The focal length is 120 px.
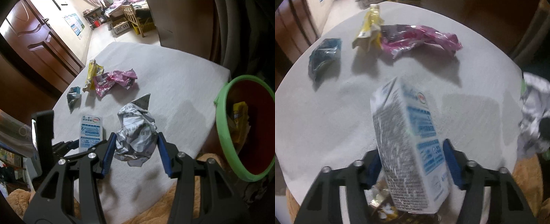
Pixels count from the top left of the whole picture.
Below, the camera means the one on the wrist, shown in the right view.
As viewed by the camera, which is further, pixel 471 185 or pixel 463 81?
pixel 463 81

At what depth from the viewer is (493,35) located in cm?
28.0

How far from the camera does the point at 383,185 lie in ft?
0.313

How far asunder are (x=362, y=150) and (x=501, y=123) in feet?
0.693

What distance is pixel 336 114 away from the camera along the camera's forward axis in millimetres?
128

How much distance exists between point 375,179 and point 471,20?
1.907 ft

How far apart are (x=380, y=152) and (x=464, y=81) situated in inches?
6.12

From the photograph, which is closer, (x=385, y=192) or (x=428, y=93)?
(x=385, y=192)

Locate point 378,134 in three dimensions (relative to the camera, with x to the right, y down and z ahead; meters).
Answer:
(-0.027, 0.018, 0.089)

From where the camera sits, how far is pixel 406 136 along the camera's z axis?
2.93 inches

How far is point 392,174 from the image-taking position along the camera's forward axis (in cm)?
7.9

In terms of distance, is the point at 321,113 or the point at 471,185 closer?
the point at 471,185

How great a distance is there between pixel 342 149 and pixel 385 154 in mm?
73

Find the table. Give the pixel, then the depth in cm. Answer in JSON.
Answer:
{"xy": [321, 108], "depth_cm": 12.7}

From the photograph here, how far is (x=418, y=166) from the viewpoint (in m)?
0.069

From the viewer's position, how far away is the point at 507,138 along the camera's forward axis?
14.3 centimetres

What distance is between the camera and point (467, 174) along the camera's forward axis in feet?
0.219

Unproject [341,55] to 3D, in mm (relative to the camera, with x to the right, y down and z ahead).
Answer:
(-128, -102, 161)
